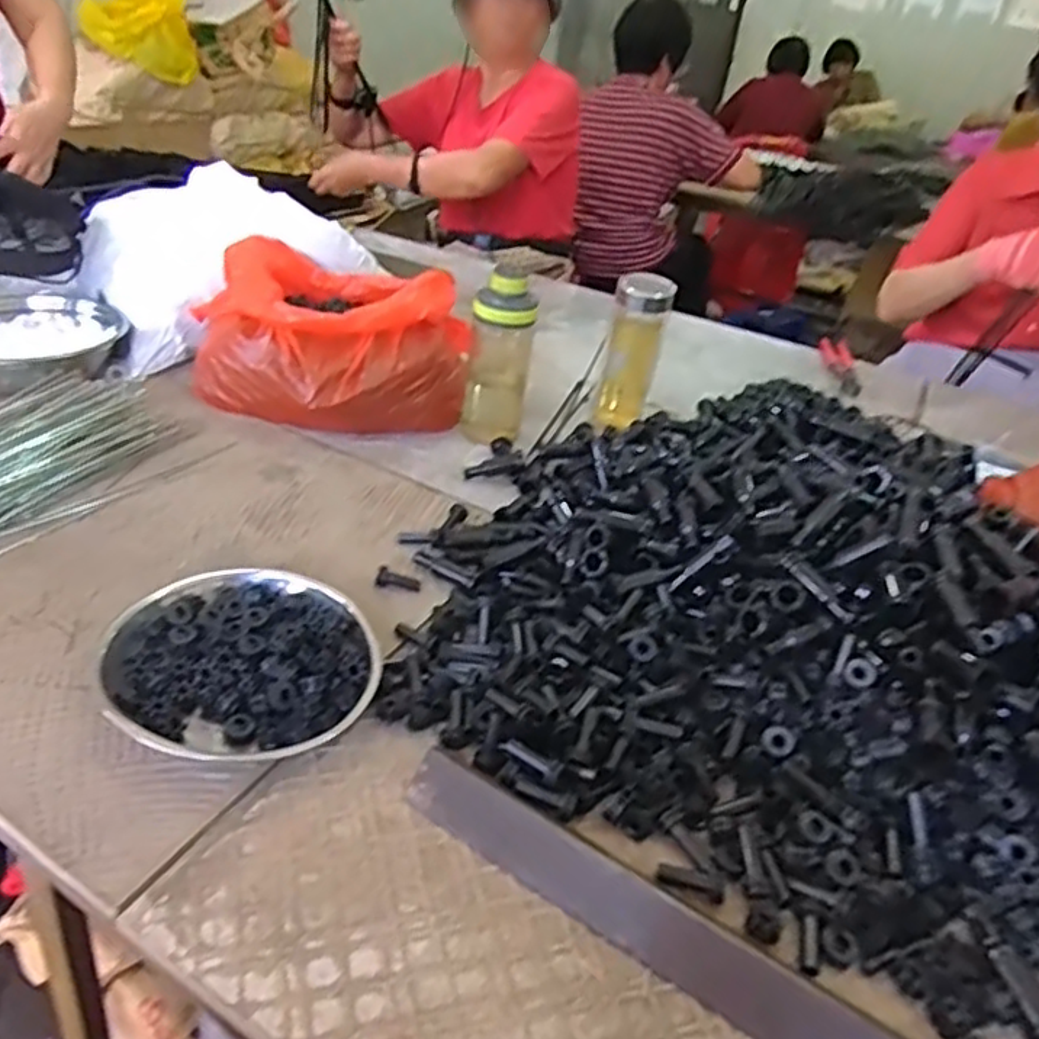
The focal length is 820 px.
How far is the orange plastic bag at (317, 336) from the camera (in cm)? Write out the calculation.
Edge pixels: (193, 314), (467, 366)
True span ≈ 33.0 cm
Apparent span = √((467 − 193)² + (366 − 314)²) = 279 px
Depth = focal length × true span ÷ apparent span = 820 × 33.0 ÷ 279 = 97.0 cm
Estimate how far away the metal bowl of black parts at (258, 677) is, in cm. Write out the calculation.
Edge pixels: (97, 666), (384, 666)
True span ≈ 20.2 cm
Apparent span = 384 − 97 = 287 px
Depth = focal length × true span ÷ apparent span = 820 × 20.2 ÷ 287 = 57.7 cm
